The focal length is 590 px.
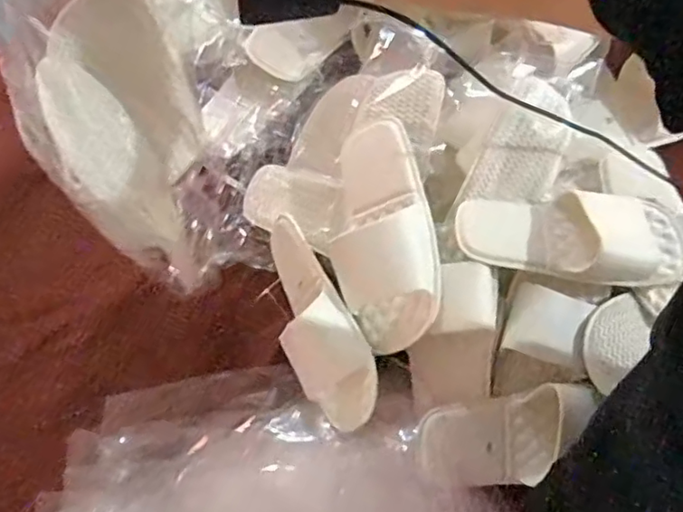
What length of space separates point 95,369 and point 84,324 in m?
0.065

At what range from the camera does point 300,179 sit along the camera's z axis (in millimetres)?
722

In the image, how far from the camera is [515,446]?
585 millimetres

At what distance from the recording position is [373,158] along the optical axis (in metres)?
0.659

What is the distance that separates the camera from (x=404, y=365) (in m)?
0.618

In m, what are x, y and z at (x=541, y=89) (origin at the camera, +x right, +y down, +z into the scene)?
(0.217, -0.182, 0.629)

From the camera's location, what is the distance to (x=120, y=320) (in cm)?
67.2

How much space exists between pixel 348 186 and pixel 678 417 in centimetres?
40.4

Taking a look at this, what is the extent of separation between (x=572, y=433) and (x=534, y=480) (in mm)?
61

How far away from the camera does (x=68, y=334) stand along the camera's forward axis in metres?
0.675

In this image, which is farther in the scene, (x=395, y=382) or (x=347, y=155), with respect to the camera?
(x=347, y=155)

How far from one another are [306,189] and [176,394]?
27.5cm

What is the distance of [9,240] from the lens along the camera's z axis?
764 millimetres

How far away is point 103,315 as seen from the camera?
68.3cm

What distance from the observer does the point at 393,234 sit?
1.939 feet

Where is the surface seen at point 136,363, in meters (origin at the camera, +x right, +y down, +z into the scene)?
(-0.216, 0.113, 0.640)

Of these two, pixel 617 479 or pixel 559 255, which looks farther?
pixel 559 255

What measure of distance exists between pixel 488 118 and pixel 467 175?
73mm

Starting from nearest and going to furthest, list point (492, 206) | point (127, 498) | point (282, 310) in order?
point (127, 498), point (492, 206), point (282, 310)

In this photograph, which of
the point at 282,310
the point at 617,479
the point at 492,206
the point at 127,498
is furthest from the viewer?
the point at 282,310

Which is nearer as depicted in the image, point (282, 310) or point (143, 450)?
point (143, 450)

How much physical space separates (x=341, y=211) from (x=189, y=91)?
0.207m

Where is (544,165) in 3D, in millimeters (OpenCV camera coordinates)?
(218, -98, 623)
